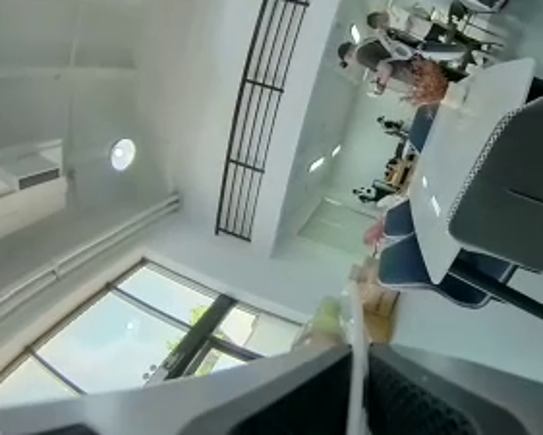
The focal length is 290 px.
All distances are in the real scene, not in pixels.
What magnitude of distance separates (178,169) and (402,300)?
5149 millimetres

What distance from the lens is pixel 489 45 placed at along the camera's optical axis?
2679 millimetres

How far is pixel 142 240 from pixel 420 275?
583.1 cm

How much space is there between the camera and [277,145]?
528.3cm

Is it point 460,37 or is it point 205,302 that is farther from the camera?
point 205,302

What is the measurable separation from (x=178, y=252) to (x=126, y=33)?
4450 millimetres

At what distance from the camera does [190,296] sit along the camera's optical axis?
17.729 ft

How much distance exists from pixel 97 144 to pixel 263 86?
131.03 inches

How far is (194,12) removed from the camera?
200.26 inches

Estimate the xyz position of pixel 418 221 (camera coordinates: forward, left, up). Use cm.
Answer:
(111.5, -60.6, -1.9)

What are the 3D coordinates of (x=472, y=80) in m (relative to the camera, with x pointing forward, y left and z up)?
(0.890, -0.753, 0.553)

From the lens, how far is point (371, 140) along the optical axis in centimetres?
819.3

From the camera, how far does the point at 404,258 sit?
1.127 meters

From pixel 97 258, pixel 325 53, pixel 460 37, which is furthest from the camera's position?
pixel 97 258

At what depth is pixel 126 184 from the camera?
255.85 inches

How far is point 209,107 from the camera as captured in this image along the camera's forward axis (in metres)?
5.656

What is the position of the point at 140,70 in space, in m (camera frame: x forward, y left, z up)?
(5.874, 2.877, 2.963)

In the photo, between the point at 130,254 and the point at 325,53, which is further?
the point at 130,254

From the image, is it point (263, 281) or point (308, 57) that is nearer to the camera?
point (308, 57)

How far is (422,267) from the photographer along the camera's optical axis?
981 millimetres

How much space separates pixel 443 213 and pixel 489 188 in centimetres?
39.7

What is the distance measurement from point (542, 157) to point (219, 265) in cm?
560.0

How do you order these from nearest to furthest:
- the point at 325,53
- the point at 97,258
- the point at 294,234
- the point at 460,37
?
the point at 460,37 → the point at 325,53 → the point at 97,258 → the point at 294,234
